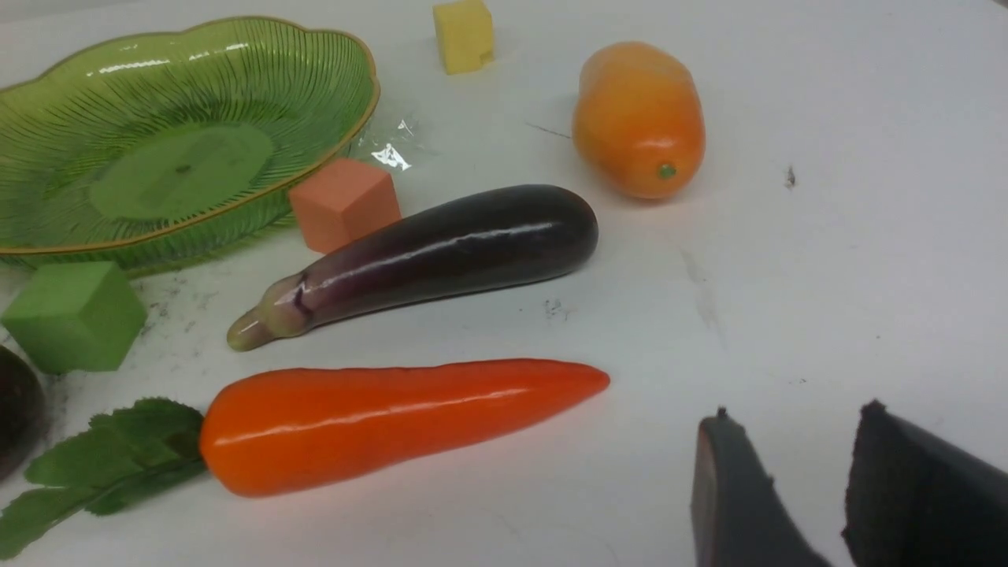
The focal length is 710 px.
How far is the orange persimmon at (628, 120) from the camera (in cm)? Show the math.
Actual size ≈ 6.4 cm
Edge pixels: (572, 120), (702, 120)
Apparent size = 702 − 572 = 130 px
Distance from the camera = focal length × actual size / apparent size = 710 × 6.4 / 130 = 35.0 cm
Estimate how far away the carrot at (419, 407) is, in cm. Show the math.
Actual size ≈ 14.9 cm
Edge pixels: (200, 445), (607, 375)
Apparent size = √((607 − 200)² + (445 − 375)²) = 413 px
Distance from the camera = focal length × actual size / apparent size = 710 × 14.9 / 413 = 25.6 cm
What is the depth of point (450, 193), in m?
0.39
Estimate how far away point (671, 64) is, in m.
0.37
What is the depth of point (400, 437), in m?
0.26
